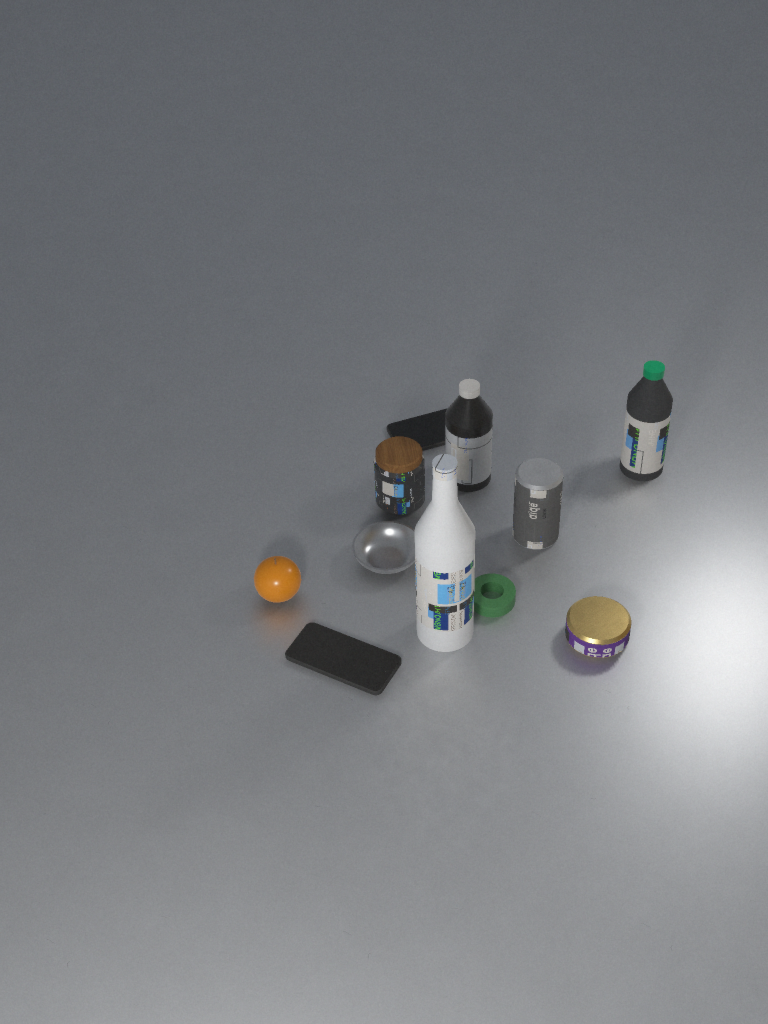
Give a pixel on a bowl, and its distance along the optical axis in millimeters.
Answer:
(385, 547), 1925 millimeters

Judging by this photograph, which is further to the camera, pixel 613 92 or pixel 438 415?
pixel 613 92

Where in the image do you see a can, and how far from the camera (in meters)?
(537, 503), 1.851 meters

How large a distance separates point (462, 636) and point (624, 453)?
1.391 feet

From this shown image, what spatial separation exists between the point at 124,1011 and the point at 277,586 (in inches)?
23.31

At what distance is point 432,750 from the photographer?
1.670 metres

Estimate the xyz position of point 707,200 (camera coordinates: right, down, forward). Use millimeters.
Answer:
(620, -597, 2585)

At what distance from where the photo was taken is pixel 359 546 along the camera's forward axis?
6.270 feet

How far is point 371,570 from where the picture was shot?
1.872 meters

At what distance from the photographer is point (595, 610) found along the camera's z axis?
70.21 inches

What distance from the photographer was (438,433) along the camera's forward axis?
2097mm

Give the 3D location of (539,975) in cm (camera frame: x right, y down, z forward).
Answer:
(16.7, 49.8, 145.1)

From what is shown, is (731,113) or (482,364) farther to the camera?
(731,113)

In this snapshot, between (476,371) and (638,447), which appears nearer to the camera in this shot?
(638,447)

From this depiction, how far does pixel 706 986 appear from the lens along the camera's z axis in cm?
143.6

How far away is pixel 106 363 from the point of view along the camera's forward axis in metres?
2.270

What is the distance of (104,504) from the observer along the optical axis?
2016 mm

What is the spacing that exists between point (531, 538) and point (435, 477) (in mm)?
333

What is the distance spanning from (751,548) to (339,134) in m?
1.385
